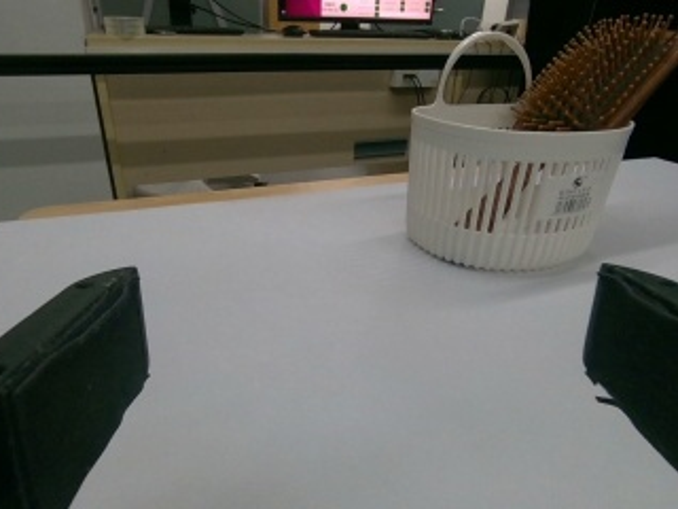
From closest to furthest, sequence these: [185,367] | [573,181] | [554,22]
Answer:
[185,367] → [573,181] → [554,22]

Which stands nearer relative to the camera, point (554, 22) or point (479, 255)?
point (479, 255)

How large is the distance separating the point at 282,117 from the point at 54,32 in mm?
663

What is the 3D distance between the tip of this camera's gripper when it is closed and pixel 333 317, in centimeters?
16.9

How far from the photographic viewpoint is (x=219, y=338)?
0.839ft

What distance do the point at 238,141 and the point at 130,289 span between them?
4.791ft

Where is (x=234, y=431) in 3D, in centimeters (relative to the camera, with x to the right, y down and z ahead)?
(-4.6, 7.7, 19.7)

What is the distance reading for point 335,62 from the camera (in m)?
1.162

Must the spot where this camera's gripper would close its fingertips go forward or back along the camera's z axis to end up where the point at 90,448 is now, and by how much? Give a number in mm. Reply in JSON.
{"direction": "back", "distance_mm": 45}

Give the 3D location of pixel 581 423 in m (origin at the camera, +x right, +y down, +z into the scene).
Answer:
(0.109, 0.076, 0.211)

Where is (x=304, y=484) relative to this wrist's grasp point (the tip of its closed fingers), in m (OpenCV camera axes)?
(-0.017, 0.081, 0.062)

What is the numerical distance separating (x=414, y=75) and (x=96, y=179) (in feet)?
3.536

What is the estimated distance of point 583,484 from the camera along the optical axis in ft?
0.599

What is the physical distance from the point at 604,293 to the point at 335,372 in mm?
165

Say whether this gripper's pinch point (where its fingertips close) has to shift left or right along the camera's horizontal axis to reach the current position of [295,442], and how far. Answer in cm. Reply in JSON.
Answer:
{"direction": "left", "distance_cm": 2.2}

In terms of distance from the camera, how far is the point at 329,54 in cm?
114.9

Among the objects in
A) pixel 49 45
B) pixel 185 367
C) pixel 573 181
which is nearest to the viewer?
pixel 185 367

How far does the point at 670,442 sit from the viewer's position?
76 mm

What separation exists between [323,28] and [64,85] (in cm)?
96.2

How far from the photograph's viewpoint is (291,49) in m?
1.321

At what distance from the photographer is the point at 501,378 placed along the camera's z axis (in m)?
0.236

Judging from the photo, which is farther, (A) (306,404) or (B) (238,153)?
(B) (238,153)

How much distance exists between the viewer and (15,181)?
3.977ft

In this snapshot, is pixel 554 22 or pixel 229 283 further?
pixel 554 22

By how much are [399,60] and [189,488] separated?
4.079 feet

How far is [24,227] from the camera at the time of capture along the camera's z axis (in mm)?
378

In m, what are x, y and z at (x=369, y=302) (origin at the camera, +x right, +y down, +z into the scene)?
(0.019, 0.031, 0.296)
